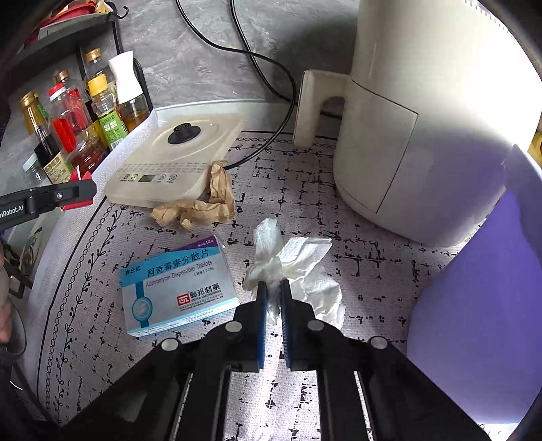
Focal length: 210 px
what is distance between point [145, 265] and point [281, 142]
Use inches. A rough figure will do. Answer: 10
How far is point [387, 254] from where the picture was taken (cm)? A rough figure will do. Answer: 19
